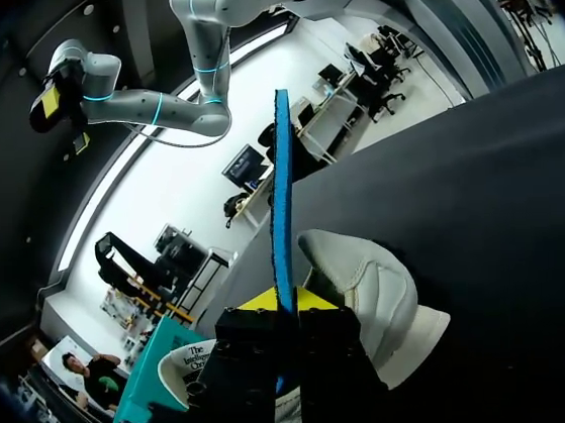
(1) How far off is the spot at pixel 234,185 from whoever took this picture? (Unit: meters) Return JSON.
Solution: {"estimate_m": 3.088}
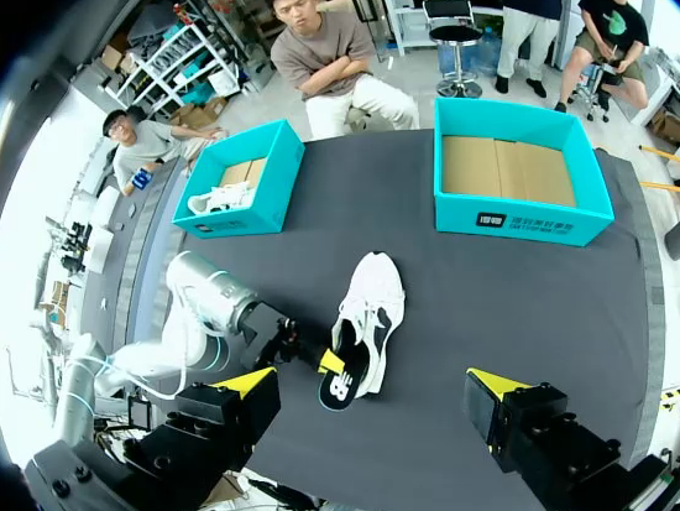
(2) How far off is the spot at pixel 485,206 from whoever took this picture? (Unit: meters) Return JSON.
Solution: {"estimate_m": 0.399}
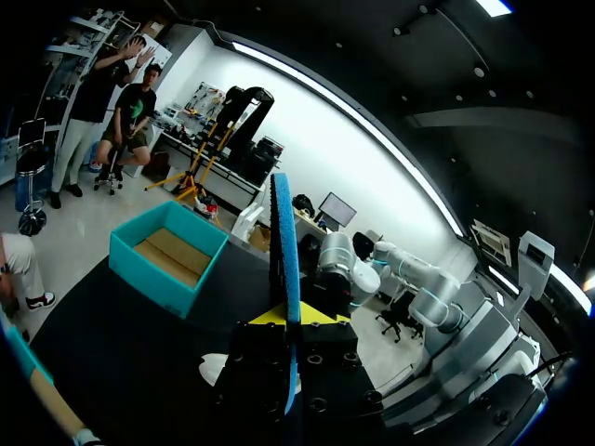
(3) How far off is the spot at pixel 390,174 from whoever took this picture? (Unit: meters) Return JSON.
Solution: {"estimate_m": 3.263}
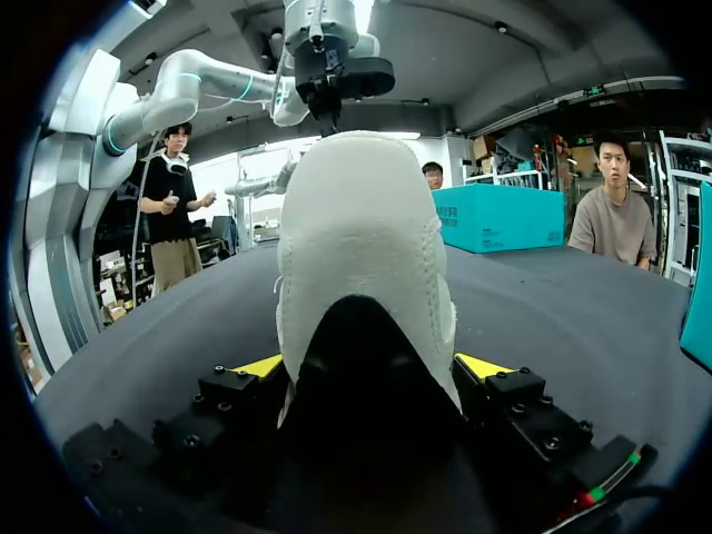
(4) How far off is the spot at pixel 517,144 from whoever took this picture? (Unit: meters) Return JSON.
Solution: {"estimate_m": 2.569}
